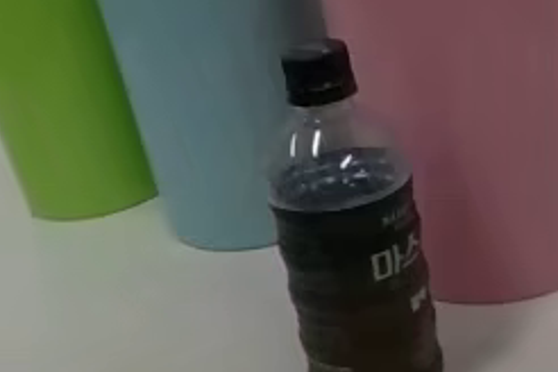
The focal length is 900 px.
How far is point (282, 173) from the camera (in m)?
0.404
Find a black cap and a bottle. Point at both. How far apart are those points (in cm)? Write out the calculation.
Black cap: pixel (318, 73), depth ~ 38.4 cm
Bottle: pixel (343, 214), depth ~ 38.9 cm
Difference across the image ~ 6.2 cm
Depth difference = 38.9 - 38.4 = 0.5 cm
Distance = sqrt(difference across the image**2 + depth difference**2) = sqrt(6.2**2 + 0.5**2) = 6.2 cm
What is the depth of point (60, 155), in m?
0.729
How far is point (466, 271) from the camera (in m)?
0.507
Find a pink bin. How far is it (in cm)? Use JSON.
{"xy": [479, 23], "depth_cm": 44.1}
